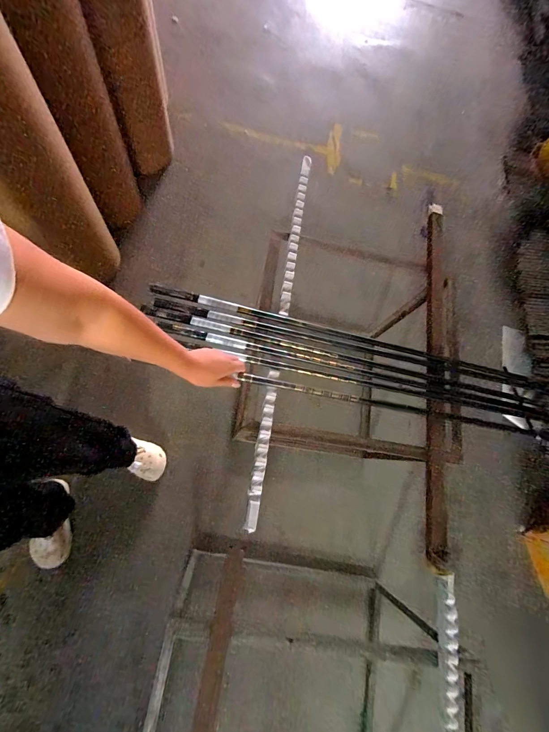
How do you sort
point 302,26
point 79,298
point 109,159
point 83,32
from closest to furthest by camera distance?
point 79,298 < point 83,32 < point 109,159 < point 302,26

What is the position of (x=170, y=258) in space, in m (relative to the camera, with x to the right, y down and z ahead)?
(-0.478, -0.497, 1.454)

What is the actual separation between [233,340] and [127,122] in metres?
1.089

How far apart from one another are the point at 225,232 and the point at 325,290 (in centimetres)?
53.5

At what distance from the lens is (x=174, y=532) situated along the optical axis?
3.474 ft

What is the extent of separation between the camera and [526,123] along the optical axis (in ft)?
5.618

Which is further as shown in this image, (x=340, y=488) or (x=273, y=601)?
(x=340, y=488)

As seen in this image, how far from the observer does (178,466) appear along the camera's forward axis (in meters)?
1.171

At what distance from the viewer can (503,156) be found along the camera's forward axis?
1.817 meters

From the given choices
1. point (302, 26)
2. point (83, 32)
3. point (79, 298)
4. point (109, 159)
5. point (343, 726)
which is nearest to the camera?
point (79, 298)

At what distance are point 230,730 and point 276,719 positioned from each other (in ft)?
0.509

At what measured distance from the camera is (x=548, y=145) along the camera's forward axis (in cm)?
148.3

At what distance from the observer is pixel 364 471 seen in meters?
1.369

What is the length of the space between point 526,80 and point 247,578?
293.2cm

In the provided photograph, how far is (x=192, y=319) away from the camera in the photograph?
703mm

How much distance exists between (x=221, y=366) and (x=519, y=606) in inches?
57.59

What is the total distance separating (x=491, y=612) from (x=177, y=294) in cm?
158.8

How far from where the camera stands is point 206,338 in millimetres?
697

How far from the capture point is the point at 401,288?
135.7 centimetres

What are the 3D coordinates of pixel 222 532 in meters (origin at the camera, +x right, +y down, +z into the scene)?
(-0.182, 0.580, 1.098)

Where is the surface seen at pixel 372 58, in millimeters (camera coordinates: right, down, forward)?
(557, -1747, 1794)

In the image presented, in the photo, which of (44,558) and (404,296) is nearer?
(44,558)

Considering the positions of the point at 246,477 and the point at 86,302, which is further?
the point at 246,477
